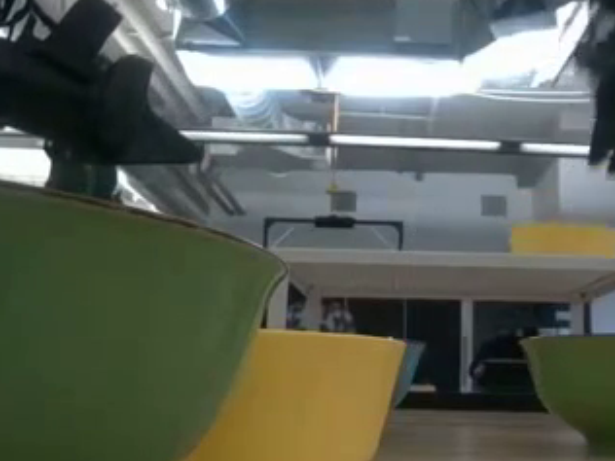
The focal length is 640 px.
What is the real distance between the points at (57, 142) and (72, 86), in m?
0.04
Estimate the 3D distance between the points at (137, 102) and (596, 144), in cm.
43.2
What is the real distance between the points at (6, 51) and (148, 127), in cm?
10.1
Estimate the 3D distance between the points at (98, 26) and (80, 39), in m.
0.02
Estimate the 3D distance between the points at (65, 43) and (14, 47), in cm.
3.2
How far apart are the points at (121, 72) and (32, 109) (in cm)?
8.2
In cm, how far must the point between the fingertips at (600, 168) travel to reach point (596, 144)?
3.1
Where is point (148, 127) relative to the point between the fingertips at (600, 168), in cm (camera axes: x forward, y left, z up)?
-16.6, 40.4, -0.6
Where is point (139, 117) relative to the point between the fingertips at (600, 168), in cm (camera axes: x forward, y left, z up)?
-23.9, 38.3, -2.1
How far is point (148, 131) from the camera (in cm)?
49.1
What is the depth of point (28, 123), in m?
0.45
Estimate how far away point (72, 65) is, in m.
0.45
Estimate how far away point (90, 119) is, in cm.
41.6
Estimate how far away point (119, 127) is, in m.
0.41
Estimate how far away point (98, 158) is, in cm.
50.7
